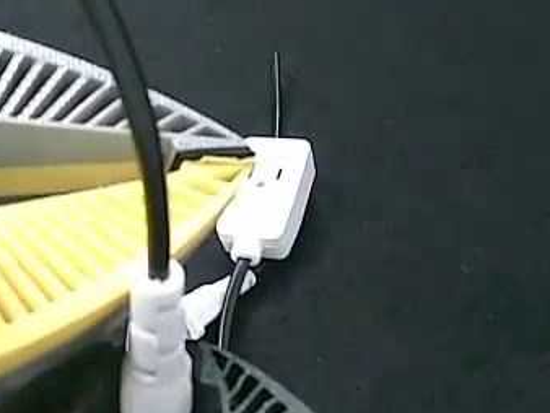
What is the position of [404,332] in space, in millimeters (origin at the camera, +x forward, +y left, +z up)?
(267, -45, -45)

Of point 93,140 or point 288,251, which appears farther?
point 288,251

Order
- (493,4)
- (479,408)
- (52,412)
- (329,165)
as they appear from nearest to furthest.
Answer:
1. (52,412)
2. (479,408)
3. (329,165)
4. (493,4)

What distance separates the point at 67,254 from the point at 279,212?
187mm

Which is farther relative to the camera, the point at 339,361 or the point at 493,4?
the point at 493,4

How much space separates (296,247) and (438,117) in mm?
90

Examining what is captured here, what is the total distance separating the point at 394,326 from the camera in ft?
0.881

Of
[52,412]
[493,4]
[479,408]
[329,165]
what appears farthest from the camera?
[493,4]

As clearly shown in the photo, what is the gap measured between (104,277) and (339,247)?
19.7cm

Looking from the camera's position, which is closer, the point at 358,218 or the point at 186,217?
the point at 186,217

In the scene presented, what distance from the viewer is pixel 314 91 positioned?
1.104 feet

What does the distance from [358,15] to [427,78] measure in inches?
2.02

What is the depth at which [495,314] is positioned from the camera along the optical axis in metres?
0.272

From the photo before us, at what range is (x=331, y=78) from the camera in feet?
1.119

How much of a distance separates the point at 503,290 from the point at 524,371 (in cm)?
3.2

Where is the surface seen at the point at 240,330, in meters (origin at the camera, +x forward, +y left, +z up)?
(0.266, 0.013, -0.045)

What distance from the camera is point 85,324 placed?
0.093 meters

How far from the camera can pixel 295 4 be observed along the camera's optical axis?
372mm

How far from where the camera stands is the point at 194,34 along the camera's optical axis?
35.9 centimetres

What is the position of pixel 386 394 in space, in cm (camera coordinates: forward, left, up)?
(25.3, -3.7, -6.4)

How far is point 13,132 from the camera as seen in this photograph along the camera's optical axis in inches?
4.47

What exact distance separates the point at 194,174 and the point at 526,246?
0.197 m

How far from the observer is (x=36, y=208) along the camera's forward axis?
101 millimetres
